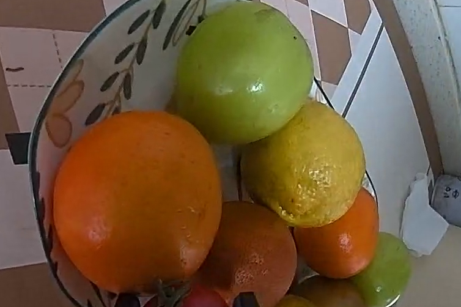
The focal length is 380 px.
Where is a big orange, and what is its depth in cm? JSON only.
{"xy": [137, 188], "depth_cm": 10.8}
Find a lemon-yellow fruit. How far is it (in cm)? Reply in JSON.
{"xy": [304, 171], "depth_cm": 16.1}
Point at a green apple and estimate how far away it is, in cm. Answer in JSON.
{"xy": [246, 63], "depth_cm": 13.2}
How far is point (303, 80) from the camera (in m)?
0.139
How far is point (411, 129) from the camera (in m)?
0.361
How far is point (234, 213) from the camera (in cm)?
16.2
